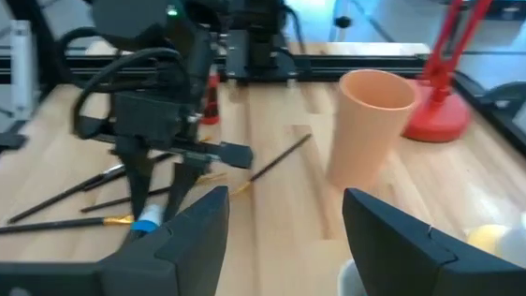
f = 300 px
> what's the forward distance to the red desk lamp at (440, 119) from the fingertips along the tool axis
34.7 cm forward.
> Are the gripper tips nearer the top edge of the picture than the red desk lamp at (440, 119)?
No.
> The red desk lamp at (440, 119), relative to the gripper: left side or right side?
The red desk lamp at (440, 119)? right.
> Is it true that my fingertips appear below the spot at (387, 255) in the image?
No.
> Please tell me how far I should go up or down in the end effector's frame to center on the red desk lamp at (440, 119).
Move 4.5 cm down.
